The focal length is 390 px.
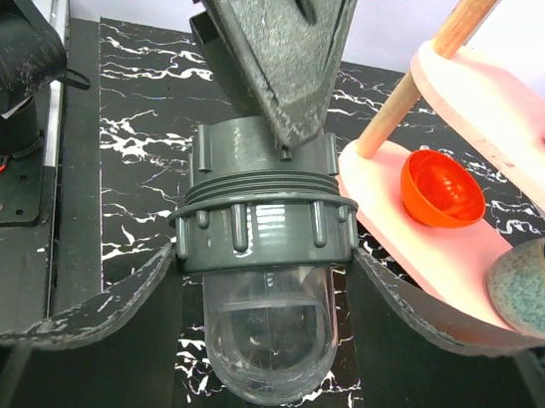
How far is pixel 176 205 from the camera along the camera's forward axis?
1.388 feet

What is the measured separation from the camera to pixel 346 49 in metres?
0.756

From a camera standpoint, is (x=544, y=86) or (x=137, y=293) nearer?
(x=137, y=293)

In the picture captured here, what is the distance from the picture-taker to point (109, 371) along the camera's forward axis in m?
0.074

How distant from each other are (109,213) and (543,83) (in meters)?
0.723

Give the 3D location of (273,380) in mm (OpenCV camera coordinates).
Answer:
(0, 56, 123)

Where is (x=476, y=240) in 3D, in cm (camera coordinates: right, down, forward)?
(27.5, 4.9, 52.1)

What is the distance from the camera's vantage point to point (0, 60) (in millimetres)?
281

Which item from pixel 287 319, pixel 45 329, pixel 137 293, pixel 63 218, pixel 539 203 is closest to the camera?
pixel 45 329

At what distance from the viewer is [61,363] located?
5.7cm

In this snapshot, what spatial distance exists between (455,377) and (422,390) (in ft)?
0.050

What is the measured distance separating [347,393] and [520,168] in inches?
10.14

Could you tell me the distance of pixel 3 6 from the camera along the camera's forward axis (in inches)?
11.57

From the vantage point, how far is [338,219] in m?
0.126

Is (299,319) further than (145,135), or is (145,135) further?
(145,135)

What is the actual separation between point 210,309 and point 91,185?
0.330m

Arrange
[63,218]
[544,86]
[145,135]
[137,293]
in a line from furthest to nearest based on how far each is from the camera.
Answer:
[544,86] → [145,135] → [63,218] → [137,293]

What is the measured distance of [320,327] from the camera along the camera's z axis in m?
0.127

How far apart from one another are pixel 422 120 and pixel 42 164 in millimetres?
614

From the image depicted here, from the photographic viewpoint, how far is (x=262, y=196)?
115 mm

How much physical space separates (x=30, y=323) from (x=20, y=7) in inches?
9.73

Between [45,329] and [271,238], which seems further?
[271,238]

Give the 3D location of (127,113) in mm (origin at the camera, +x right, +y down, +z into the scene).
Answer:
(-177, -110, 474)
